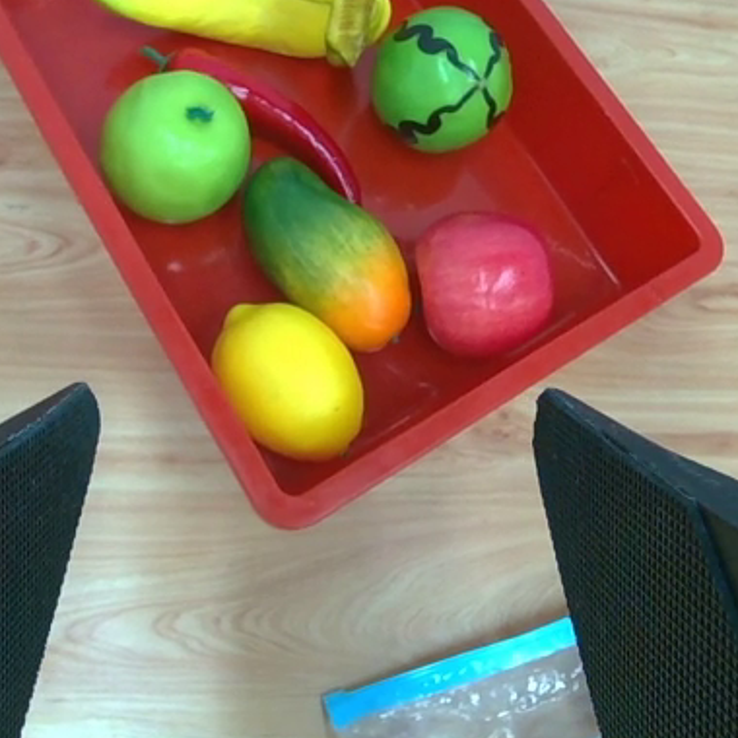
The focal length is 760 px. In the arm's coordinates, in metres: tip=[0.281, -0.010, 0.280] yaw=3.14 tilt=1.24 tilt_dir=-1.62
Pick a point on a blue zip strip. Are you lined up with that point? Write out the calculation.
Blue zip strip: at (348, 705)
Going straight down, the gripper lands at: (254, 513)
Gap right in the image: about 0.054 m
Gap up in the image: about -0.084 m
Image right, in the arm's axes = (cos(yaw), sin(yaw)) = (cos(3.14), sin(3.14)) = (-1.000, 0.002)
Image up, in the arm's axes = (-sin(yaw), cos(yaw)) = (-0.002, -1.000)
Move = gap right * image right + gap up * image up = 0.054 * (-1.000, 0.002) + (-0.084) * (-0.002, -1.000) = (-0.054, 0.084) m
New position = tip + move = (0.281, -0.010) + (-0.054, 0.084) = (0.227, 0.074) m
Distance to move = sqrt((-0.054)^2 + 0.084^2) = 0.100 m
Lined up (within 0.02 m)? 0.100 >= 0.02, so no
